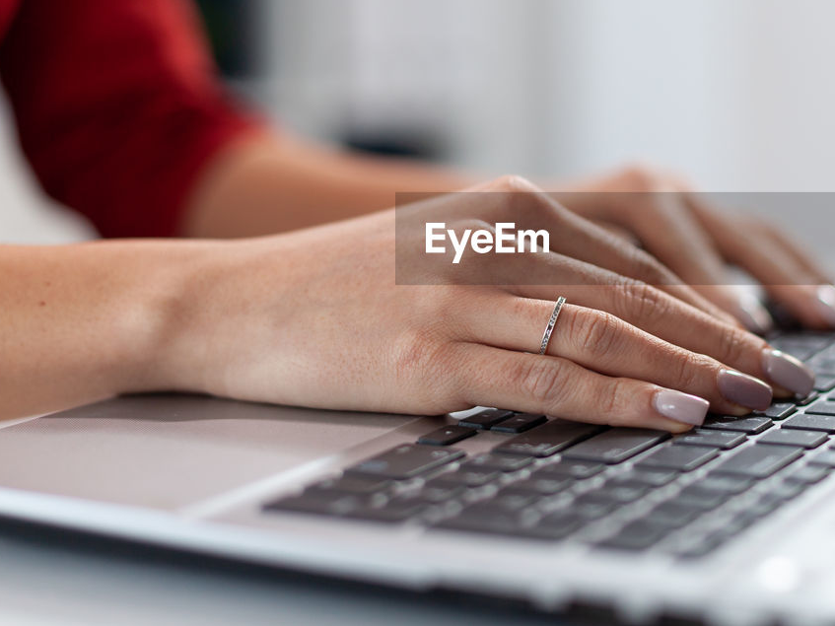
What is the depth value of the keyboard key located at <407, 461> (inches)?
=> 21.7 in or so.
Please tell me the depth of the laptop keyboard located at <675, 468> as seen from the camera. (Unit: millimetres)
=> About 545 mm.
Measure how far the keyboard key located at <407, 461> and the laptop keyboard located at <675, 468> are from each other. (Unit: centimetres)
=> I get 7.8 cm.
